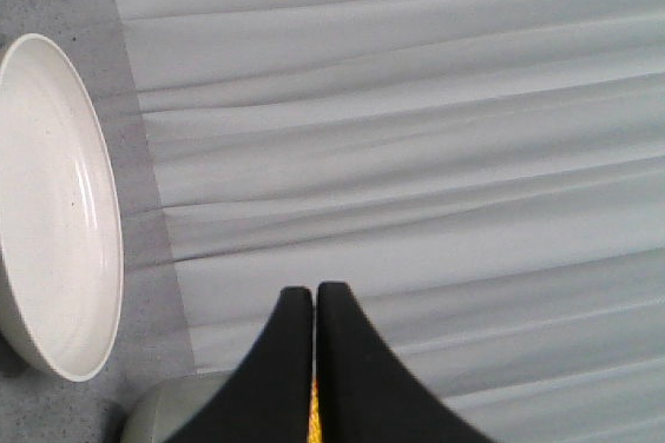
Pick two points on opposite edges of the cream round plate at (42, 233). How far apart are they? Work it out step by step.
Real span ≈ 17.3 cm
Edge pixels: (11, 44), (67, 379)
Apparent span = √((67 − 11)² + (379 − 44)²) = 340 px
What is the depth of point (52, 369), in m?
0.29
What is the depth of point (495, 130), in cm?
82.0
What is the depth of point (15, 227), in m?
0.32
